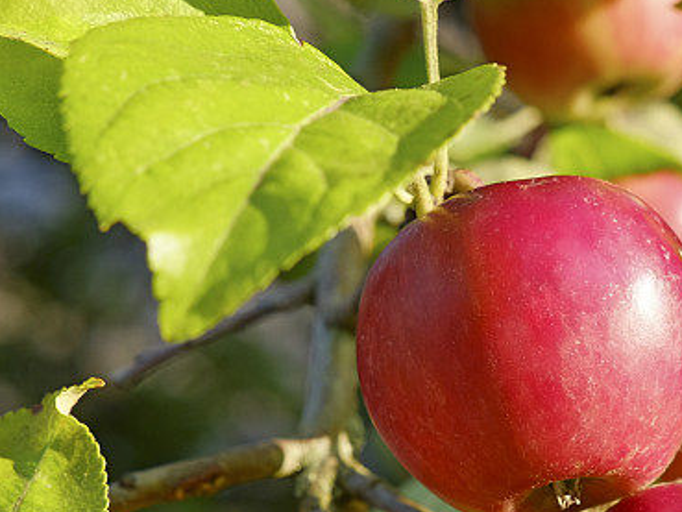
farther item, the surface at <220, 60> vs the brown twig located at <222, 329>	The brown twig located at <222, 329>
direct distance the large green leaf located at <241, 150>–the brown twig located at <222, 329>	0.149 m
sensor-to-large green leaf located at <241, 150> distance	0.350 m
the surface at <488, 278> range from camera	0.386 m
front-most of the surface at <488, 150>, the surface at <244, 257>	The surface at <244, 257>
